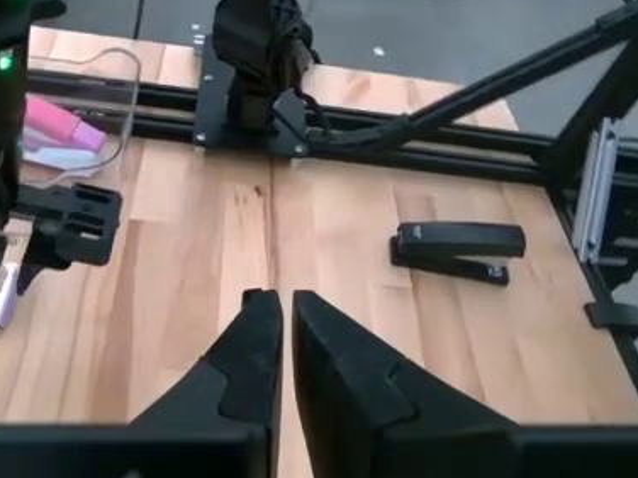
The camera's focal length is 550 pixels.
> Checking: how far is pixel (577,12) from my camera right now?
Maybe 121.1 inches.
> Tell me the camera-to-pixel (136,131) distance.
Roughly 23.0 inches.
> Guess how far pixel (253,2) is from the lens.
Looks like 18.5 inches.
